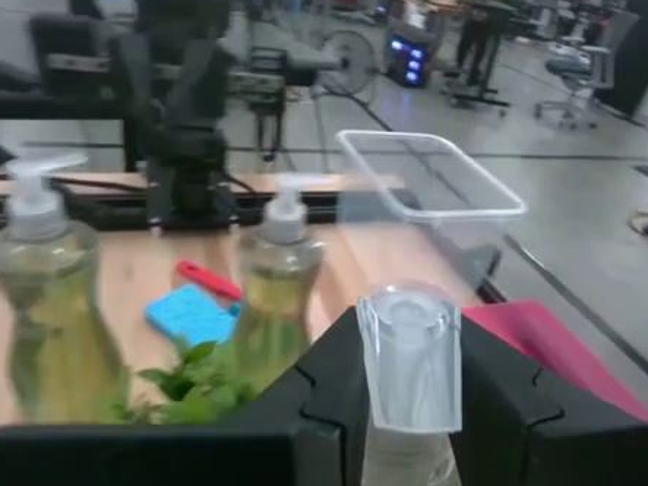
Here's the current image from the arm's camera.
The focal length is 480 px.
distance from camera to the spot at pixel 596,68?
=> 492.4 cm
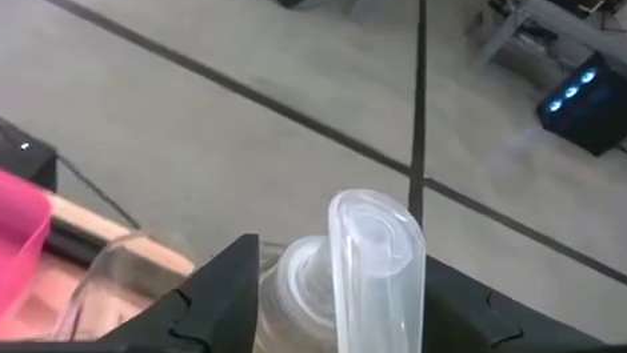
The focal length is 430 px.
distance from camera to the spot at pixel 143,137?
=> 153.6 cm
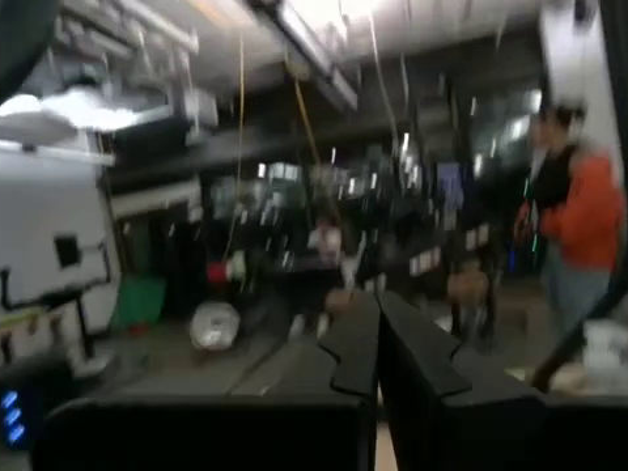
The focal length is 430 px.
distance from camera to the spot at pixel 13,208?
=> 439.0 cm
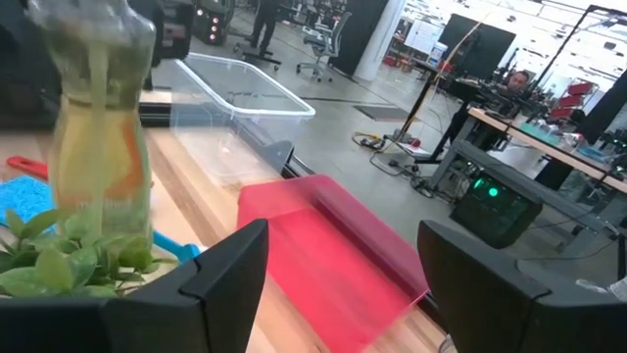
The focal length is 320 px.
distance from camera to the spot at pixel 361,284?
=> 46.1 cm
